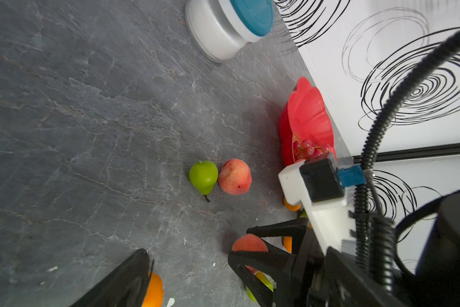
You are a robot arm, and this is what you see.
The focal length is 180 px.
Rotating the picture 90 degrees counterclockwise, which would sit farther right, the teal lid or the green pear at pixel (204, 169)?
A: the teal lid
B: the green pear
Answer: B
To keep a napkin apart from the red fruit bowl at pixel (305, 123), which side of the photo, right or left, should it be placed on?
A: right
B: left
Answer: B
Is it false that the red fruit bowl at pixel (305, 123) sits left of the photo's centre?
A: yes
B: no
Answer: A
